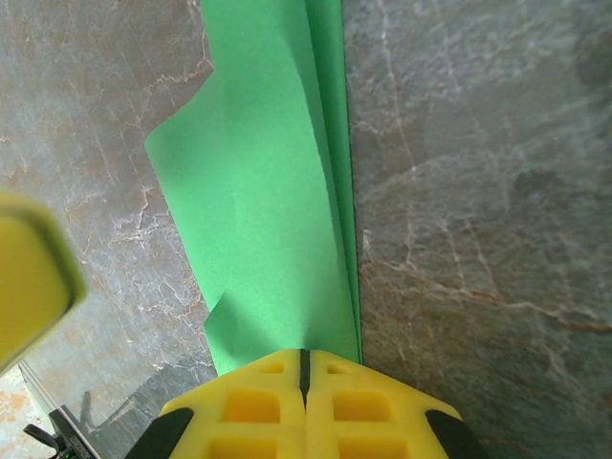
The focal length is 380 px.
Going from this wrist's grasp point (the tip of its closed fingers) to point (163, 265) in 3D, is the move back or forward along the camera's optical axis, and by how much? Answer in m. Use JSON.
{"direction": "forward", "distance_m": 0.039}

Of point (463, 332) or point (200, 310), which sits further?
point (200, 310)

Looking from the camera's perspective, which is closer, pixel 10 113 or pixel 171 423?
pixel 171 423

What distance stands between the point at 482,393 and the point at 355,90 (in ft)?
0.19

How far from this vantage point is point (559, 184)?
4.8cm

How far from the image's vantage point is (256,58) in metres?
0.07

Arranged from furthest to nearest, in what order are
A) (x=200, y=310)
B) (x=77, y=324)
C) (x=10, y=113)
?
(x=77, y=324)
(x=10, y=113)
(x=200, y=310)

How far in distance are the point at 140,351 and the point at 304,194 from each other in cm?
15.0

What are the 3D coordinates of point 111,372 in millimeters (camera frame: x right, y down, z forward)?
(-124, 91, 232)

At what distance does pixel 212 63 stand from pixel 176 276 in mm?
75

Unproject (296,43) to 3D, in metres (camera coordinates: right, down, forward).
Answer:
(-0.002, -0.032, 0.064)

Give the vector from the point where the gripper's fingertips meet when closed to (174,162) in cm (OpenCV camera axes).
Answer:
(-3.8, -5.3, 1.1)

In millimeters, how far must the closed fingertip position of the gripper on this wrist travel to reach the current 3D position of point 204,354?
57

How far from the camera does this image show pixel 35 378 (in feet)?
1.69

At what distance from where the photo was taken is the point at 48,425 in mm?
521

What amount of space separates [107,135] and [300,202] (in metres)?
0.09

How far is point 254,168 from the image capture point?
8.1 centimetres

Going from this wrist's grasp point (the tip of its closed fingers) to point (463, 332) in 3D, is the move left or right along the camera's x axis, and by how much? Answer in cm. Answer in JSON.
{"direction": "right", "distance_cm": 2.6}

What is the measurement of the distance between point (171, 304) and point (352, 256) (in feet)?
0.30

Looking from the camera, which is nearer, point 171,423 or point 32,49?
point 171,423

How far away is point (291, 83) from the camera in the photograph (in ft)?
0.22

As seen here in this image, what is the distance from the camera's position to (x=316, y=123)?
2.66 inches

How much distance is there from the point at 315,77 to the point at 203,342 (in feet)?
0.33

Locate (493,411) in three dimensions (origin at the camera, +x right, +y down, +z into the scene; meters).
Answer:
(0.032, 0.032, 0.065)

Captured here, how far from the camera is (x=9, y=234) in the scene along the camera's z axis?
47 millimetres

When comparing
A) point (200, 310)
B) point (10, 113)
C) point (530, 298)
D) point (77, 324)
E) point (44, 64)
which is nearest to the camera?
point (530, 298)

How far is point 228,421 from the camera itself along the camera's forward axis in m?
0.07
